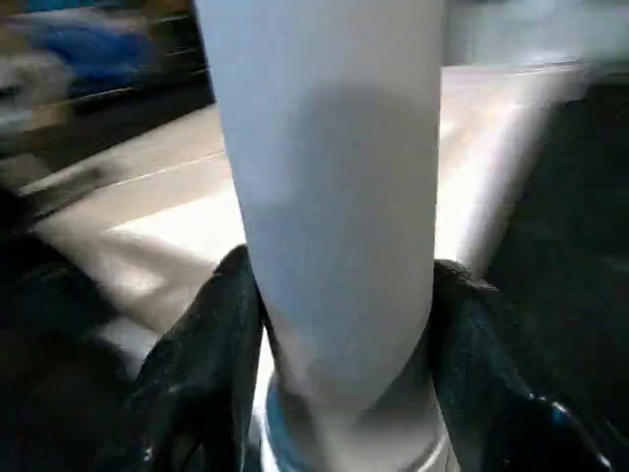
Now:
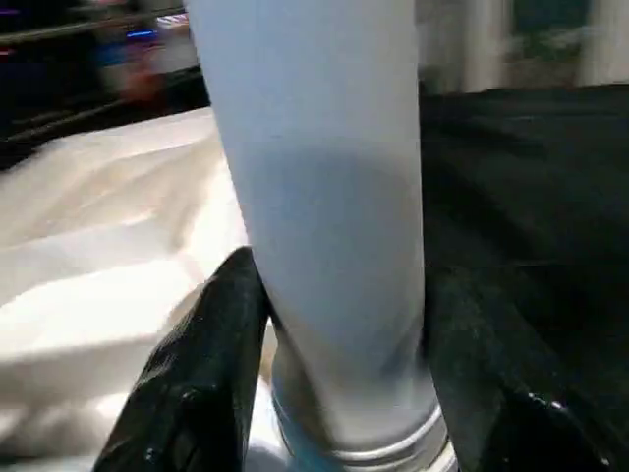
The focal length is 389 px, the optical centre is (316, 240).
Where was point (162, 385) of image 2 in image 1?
on the gripper
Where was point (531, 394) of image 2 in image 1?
on the gripper
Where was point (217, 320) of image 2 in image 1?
on the gripper
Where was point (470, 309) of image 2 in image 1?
on the gripper
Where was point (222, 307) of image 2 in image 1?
on the gripper
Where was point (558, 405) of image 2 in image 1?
on the gripper
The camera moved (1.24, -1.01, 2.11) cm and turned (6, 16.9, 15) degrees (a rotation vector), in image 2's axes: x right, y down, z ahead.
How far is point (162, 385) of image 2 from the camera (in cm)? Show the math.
Same point in image 1: it moves with the camera, so can't triangulate
Depth by eye ≈ 5.0 cm
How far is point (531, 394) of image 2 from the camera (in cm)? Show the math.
Same point in image 1: it moves with the camera, so can't triangulate
Depth by eye ≈ 4.8 cm
